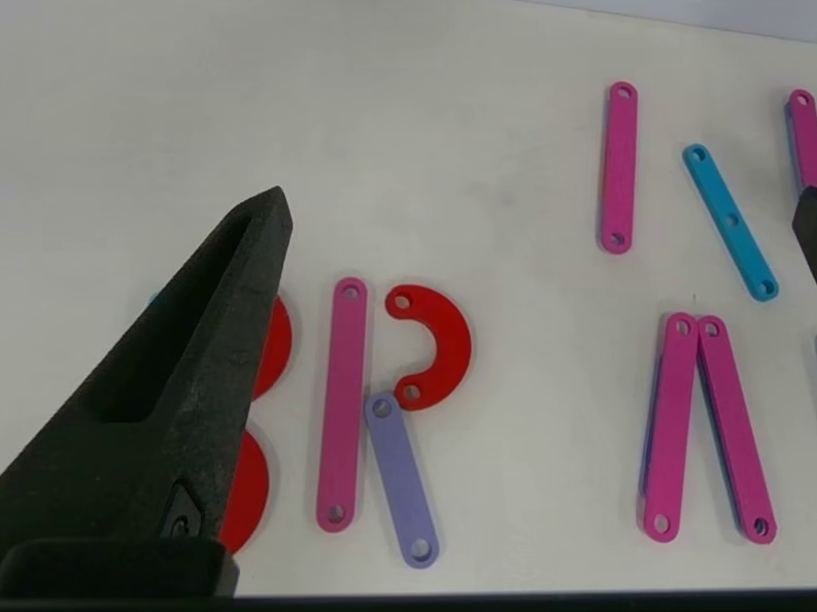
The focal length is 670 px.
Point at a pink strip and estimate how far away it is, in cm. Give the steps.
Location: (341, 433)
Opposite edges: (334, 532), (352, 277)
Apparent span = √((352 − 334)² + (532 − 277)²) = 256 px
True span ≈ 12.8 cm
Distance from the camera = focal length × true span ÷ apparent span = 670 × 12.8 ÷ 256 = 33.5 cm
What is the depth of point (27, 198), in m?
0.344
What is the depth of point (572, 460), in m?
0.362
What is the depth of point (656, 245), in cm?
43.0
